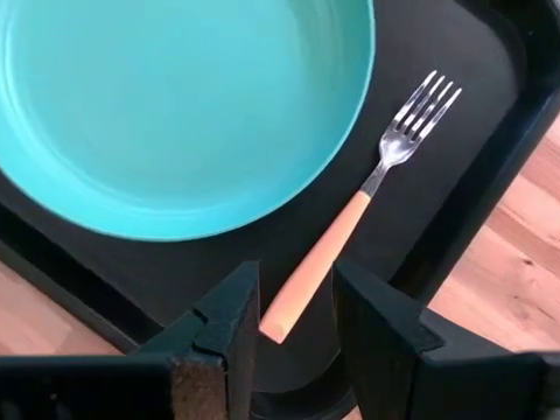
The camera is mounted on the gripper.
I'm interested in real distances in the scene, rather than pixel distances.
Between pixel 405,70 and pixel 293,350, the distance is 20.8 cm.
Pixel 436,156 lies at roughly 26.6 cm from the camera.
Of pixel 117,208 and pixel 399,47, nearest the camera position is pixel 117,208.
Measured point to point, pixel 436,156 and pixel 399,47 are 8.2 cm apart.
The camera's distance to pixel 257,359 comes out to 25.0 cm.
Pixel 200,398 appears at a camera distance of 4.2 cm.
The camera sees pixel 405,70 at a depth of 26.9 cm.
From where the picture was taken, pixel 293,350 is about 25.2 cm away.
